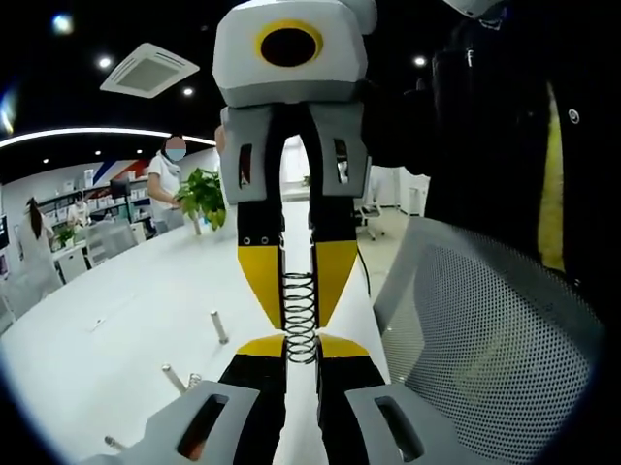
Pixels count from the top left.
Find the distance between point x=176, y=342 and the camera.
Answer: 25.7cm
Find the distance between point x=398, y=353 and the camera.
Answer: 22.2cm
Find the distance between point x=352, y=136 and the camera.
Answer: 10.1cm
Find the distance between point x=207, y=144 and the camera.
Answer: 488.1cm
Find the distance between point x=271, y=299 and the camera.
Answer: 9.8cm
